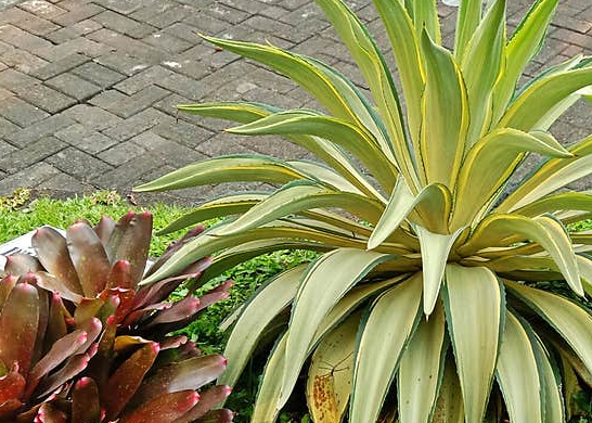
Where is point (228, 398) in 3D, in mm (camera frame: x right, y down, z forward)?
(-204, 564, 2756)

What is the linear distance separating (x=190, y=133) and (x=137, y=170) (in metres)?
0.42

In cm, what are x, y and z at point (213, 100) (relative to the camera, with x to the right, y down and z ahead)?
(-46, -62, 513)

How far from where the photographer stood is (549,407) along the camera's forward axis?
2.44m

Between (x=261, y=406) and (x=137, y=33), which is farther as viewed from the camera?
(x=137, y=33)

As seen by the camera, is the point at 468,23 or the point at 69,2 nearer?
the point at 468,23

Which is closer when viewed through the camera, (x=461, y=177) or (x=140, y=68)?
(x=461, y=177)

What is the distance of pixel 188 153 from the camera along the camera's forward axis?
185 inches

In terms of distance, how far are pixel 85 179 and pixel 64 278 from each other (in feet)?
6.20

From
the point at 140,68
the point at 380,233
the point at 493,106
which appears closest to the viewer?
the point at 380,233

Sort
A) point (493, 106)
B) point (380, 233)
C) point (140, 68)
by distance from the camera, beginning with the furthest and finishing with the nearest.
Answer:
point (140, 68) → point (493, 106) → point (380, 233)

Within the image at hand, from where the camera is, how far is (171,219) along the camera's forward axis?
12.7ft

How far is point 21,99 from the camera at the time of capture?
5.18 metres

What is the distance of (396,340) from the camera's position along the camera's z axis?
242cm

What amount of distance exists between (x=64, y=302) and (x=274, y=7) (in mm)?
3756

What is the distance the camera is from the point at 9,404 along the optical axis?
2.25 metres

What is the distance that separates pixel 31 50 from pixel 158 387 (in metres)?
3.68

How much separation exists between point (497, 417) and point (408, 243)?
21.8 inches

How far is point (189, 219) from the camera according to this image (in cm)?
276

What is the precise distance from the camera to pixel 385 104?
9.00 ft

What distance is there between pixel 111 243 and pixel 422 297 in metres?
0.99

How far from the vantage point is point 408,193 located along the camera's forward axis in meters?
2.36

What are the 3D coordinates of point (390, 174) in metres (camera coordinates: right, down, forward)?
(0.28, -0.11, 2.73)
